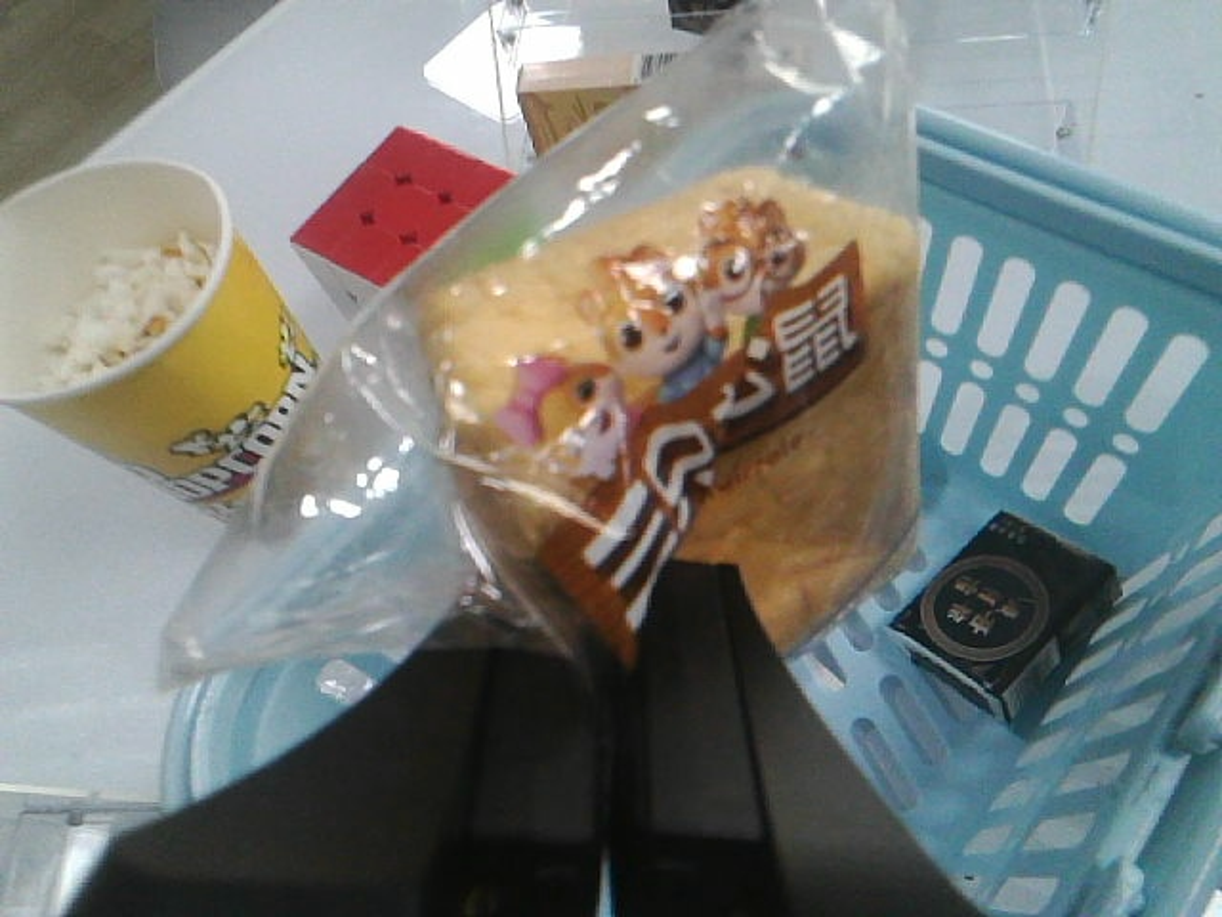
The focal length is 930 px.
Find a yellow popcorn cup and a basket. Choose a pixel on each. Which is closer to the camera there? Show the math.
Yellow popcorn cup: pixel (197, 405), depth ≈ 37.1 cm
Basket: pixel (1072, 348), depth ≈ 33.0 cm
Compare the depths: 33.0 < 37.1
Closer: basket
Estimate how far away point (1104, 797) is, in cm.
23.8
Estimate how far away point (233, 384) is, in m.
0.379
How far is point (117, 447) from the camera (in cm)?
37.6
